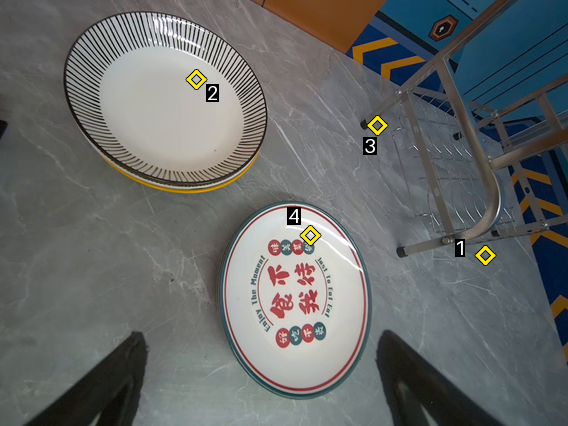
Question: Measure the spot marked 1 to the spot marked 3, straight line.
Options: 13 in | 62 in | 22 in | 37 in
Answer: 13 in

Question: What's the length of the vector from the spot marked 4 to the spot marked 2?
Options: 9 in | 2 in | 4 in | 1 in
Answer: 9 in

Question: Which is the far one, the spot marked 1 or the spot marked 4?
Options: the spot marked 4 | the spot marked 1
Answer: the spot marked 1

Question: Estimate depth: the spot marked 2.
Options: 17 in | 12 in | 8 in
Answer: 12 in

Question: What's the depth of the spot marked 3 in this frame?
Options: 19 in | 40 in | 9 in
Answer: 19 in

